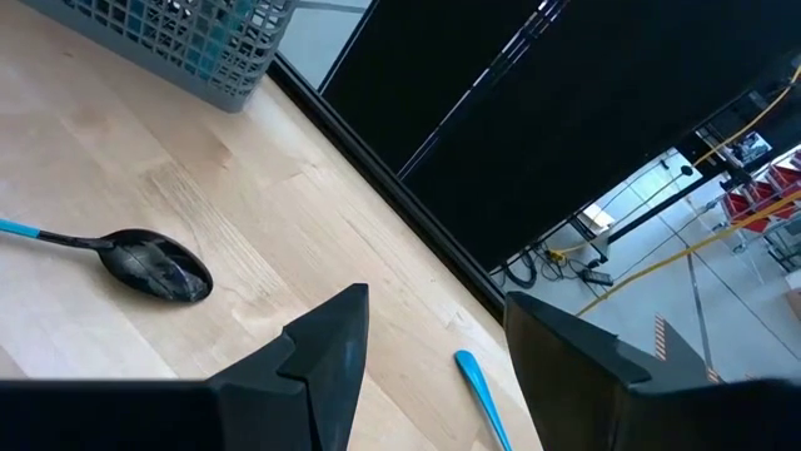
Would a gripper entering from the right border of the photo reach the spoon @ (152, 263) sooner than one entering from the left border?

no

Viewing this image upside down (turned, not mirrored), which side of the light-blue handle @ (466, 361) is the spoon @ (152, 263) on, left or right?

right

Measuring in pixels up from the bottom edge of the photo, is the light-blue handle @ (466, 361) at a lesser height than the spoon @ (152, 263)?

yes

